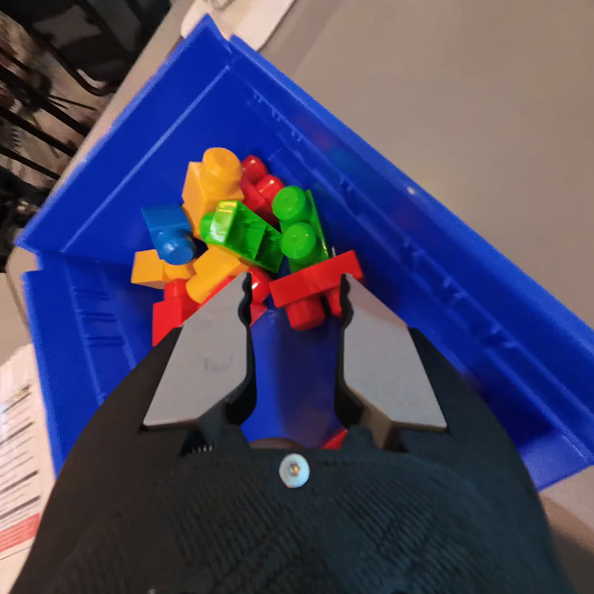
Looking through the camera, the red block seen at x=313, y=284 is about 16.2 centimeters away.
Looking through the camera, the blue bin seen at x=418, y=244 is about 10.5 centimeters away.
Looking through the camera, the surface at x=587, y=174 is about 15.1 centimeters away.
Looking through the camera, the surface at x=526, y=11 is about 18.0 centimeters away.
